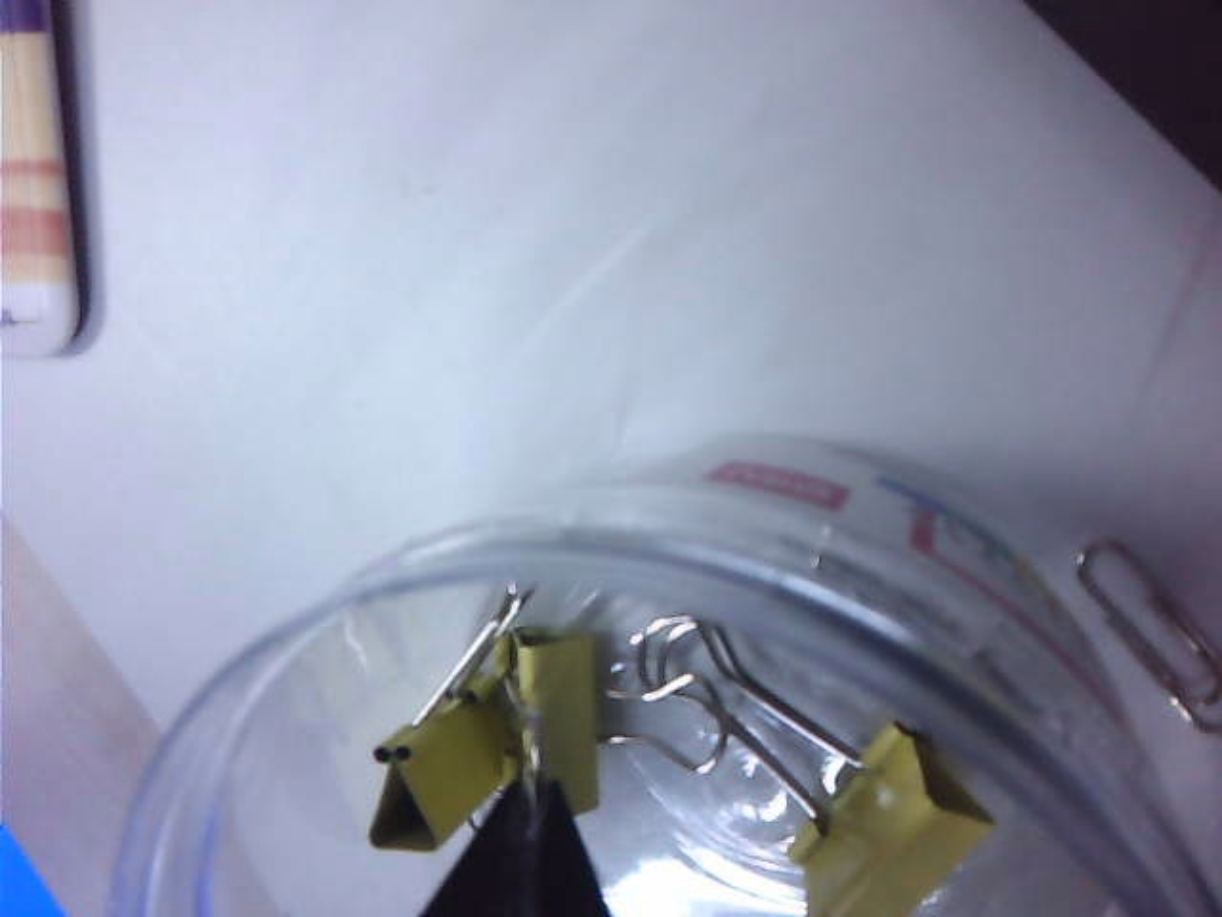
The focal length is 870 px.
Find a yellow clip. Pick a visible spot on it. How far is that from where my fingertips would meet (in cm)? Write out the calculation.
Where the fingertips would meet: pixel (541, 793), depth: about 9.6 cm
Yellow clip: pixel (447, 763), depth: about 12.3 cm
Forward = object depth - fingertip depth = 12.3 - 9.6 = 2.7 cm
Right of the fingertips: about -1.6 cm
Down from the fingertips: about 0.6 cm
Total distance = sqrt(forward^2 + right^2 + down^2) = sqrt(2.7^2 + (-1.6)^2 + 0.6^2) = 3.2 cm
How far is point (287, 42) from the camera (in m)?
0.14
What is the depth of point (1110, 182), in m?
0.10
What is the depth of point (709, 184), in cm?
11.8
